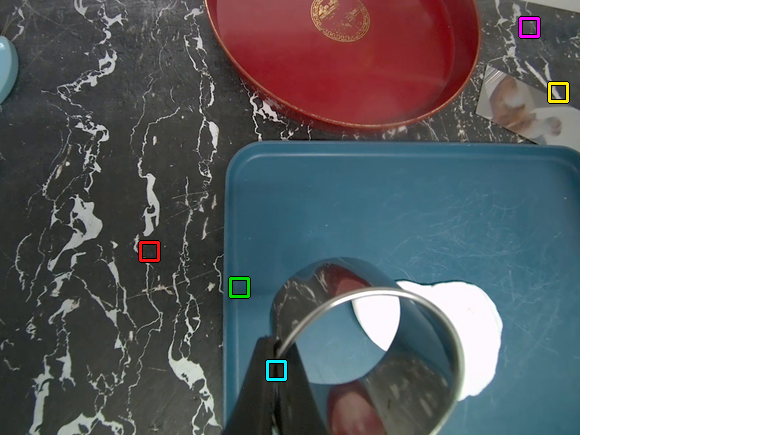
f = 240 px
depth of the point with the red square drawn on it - 19.4 cm
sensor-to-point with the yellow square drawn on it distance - 30.4 cm
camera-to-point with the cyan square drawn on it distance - 7.7 cm
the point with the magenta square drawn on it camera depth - 32.3 cm
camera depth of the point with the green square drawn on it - 19.7 cm
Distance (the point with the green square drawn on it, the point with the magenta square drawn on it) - 46.4 cm
